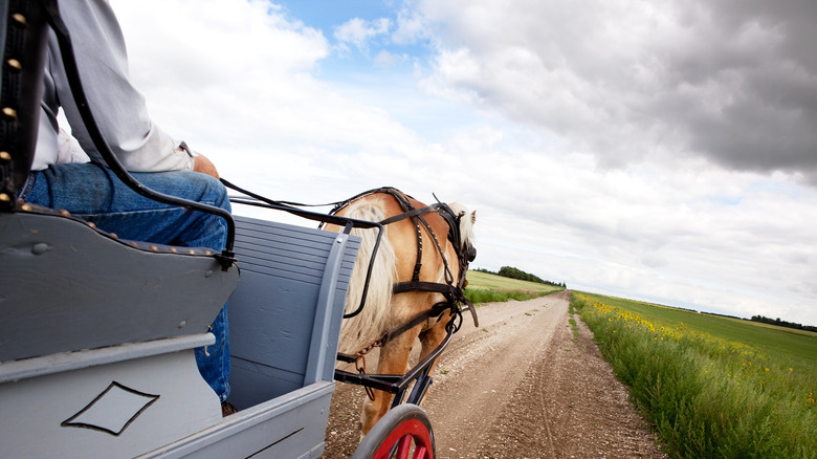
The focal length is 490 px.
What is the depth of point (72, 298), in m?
1.03
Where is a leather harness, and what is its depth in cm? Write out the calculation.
Pixel: (416, 282)
Edge pixels: (394, 188), (457, 328)
Apparent size = √((457 − 394)² + (328 − 188)²) = 154 px
Physical size ≈ 89.1 cm
Distance = focal length × physical size ÷ apparent size = 490 × 89.1 ÷ 154 = 283.5 cm
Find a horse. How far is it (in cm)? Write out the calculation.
Pixel: (402, 267)
Edge pixels: (365, 433), (419, 202)
Apparent size = √((419 − 365)² + (433 − 202)²) = 237 px
Physical size ≈ 129.3 cm
Distance = focal length × physical size ÷ apparent size = 490 × 129.3 ÷ 237 = 267.3 cm
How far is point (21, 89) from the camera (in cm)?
88.5
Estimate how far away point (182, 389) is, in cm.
125.1
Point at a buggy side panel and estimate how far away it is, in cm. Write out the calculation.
Pixel: (286, 307)
Edge pixels: (267, 397), (303, 227)
Apparent size = √((303 − 267)² + (397 − 227)²) = 174 px
Physical size ≈ 63.8 cm
Distance = focal length × physical size ÷ apparent size = 490 × 63.8 ÷ 174 = 179.7 cm
